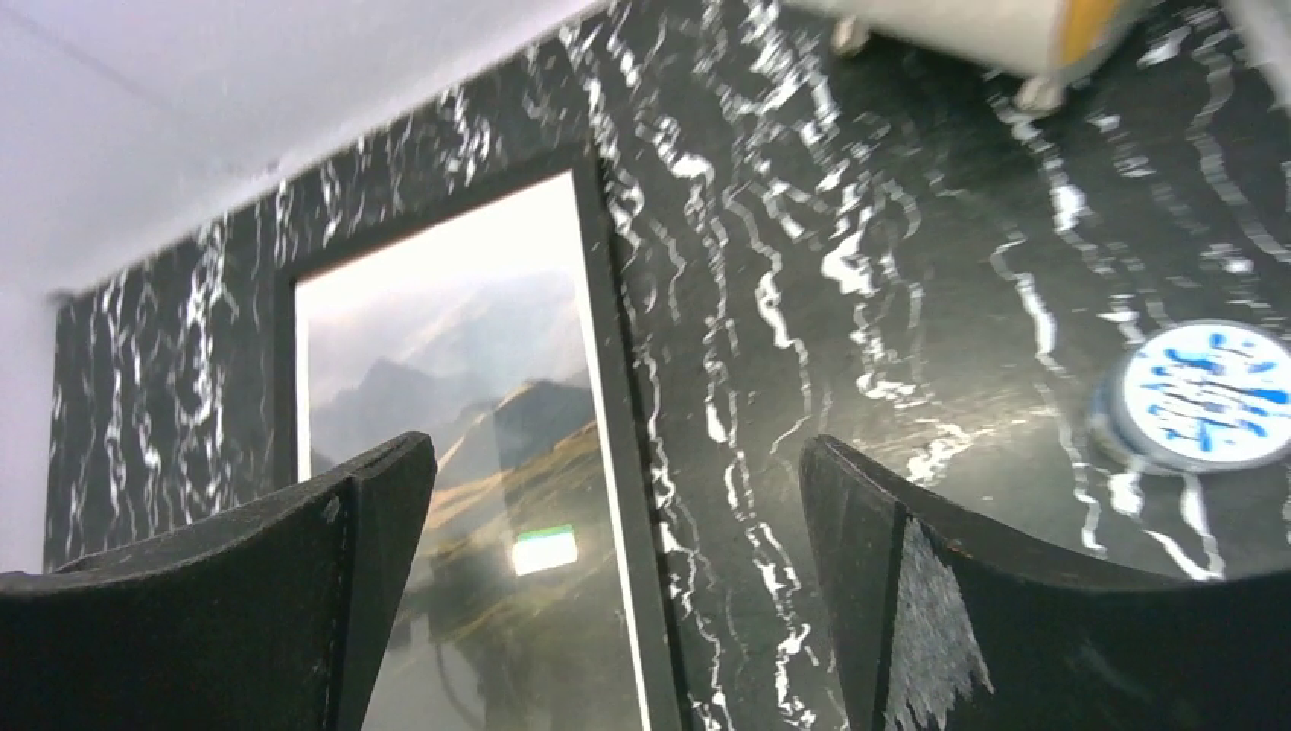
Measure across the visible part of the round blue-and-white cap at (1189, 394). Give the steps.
Actual span ≈ 6.5 cm
Opposite edges: (1189, 322), (1189, 471)
Apparent span = 471 − 322 = 149 px
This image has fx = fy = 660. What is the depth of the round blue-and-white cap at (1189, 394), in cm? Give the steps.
Distance from the camera = focal length × actual span / apparent span = 660 × 6.5 / 149 = 28.8 cm
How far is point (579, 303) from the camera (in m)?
0.487
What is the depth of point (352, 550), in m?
0.109
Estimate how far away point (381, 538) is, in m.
0.121
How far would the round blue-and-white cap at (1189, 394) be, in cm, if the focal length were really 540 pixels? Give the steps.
Distance from the camera = focal length × actual span / apparent span = 540 × 6.5 / 149 = 23.6 cm
